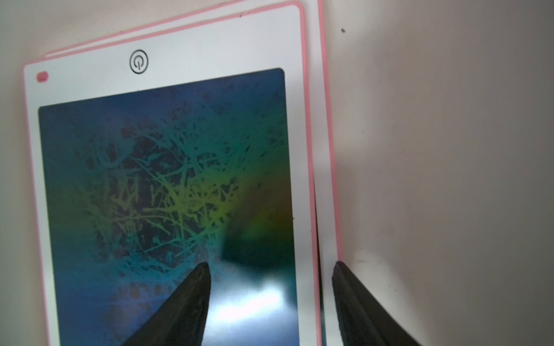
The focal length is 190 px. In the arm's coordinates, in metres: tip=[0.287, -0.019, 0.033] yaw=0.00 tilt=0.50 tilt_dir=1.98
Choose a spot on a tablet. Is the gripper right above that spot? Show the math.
Tablet: at (170, 117)
Spot straight below the gripper: (278, 267)
Gap right in the picture ~ -0.059 m
Gap up in the picture ~ 0.076 m
Picture right, in the arm's axes = (cos(yaw), sin(yaw)) = (cos(0.00), sin(0.00)) = (1.000, 0.000)
Picture up, in the arm's axes = (-sin(yaw), cos(yaw)) = (0.000, 1.000)
Move = gap right * picture right + gap up * picture up = -0.059 * (1.000, 0.000) + 0.076 * (0.000, 1.000) = (-0.059, 0.076) m
Goal = tip + move = (0.287, -0.019) + (-0.059, 0.076) = (0.228, 0.057) m
Length of the move = sqrt((-0.059)**2 + 0.076**2) = 0.096 m
Lined up (within 0.02 m)? 0.096 >= 0.02, so no
